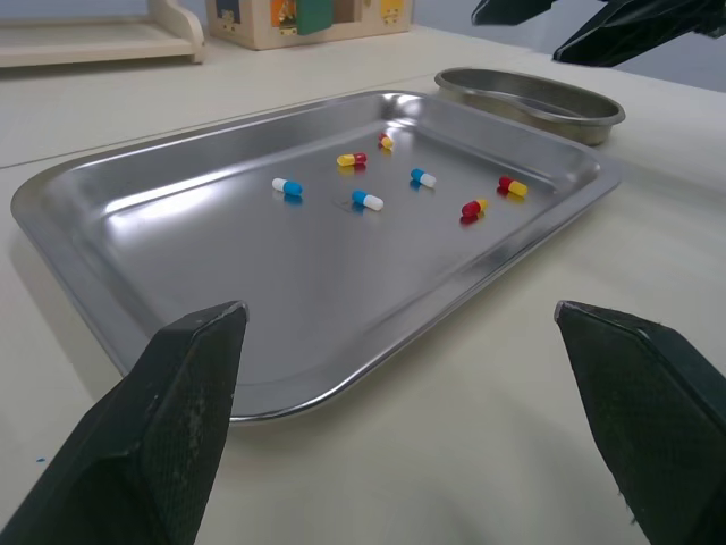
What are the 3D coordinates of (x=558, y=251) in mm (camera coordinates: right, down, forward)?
(105, -12, 243)

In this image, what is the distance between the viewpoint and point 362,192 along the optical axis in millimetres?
269

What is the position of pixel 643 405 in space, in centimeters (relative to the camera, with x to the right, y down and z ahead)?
(4.5, 2.2, 7.2)

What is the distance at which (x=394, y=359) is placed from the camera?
173 millimetres

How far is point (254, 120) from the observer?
0.304 meters

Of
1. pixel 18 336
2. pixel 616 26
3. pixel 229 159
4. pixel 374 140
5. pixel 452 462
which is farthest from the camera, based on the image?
pixel 374 140

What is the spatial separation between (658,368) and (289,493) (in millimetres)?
102

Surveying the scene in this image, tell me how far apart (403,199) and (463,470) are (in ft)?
0.585

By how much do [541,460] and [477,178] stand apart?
20.9 centimetres

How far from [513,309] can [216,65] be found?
18.11 inches

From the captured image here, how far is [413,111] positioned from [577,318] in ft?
1.040

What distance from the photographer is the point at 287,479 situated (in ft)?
0.431

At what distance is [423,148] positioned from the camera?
1.141 ft

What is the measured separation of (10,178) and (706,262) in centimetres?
41.2

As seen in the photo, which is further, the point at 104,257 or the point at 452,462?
the point at 104,257

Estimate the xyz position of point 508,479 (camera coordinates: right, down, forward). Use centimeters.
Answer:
(4.4, 6.4, 13.7)

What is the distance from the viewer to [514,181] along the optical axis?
294 mm

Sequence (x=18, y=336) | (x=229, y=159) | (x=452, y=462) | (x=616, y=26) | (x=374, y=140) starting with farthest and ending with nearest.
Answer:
(x=374, y=140), (x=229, y=159), (x=616, y=26), (x=18, y=336), (x=452, y=462)

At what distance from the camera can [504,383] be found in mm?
167

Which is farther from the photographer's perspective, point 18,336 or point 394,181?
point 394,181

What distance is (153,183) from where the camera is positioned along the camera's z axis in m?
0.261

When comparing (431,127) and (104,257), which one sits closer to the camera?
(104,257)

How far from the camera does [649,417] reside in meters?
0.071
